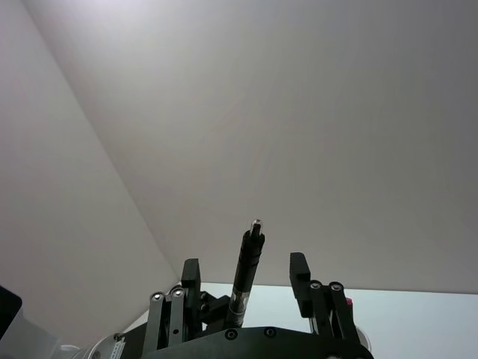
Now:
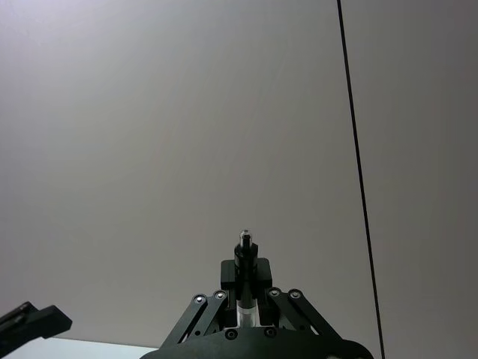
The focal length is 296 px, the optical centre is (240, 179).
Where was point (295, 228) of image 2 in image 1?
[426, 170]
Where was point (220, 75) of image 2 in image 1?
[318, 21]
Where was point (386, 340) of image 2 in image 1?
out of view
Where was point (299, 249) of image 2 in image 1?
[434, 192]
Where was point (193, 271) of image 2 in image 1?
[318, 224]
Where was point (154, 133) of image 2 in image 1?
[260, 98]
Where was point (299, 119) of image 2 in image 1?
[418, 44]
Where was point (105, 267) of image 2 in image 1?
[238, 227]
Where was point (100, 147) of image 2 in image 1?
[215, 122]
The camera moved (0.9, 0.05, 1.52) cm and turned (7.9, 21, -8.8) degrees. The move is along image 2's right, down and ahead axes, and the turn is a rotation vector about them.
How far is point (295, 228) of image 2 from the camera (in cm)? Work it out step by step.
Match in image 1: (426, 170)
Lens distortion: small
With the camera's turn undone = (426, 170) rotated by (-7.9, -21, 8.8) degrees = (296, 227)
Disparity in x = 296 - 295 = 1 px, too small to triangulate
Depth by eye: about 55.5 cm
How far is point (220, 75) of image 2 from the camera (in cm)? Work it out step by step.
Match in image 1: (318, 21)
Lens distortion: small
With the camera's turn undone = (318, 21) rotated by (-7.9, -21, 8.8) degrees = (225, 79)
Disparity in x = 225 - 220 = 5 px, too small to triangulate
Depth by eye: about 53.4 cm
